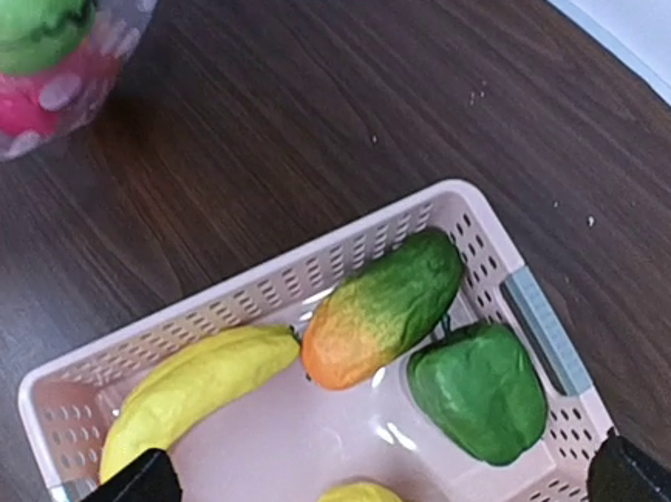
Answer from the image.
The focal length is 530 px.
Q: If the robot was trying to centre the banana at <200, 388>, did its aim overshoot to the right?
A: yes
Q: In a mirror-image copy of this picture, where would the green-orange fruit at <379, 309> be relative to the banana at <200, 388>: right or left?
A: left
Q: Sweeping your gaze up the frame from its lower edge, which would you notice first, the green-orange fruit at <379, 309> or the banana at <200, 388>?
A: the banana
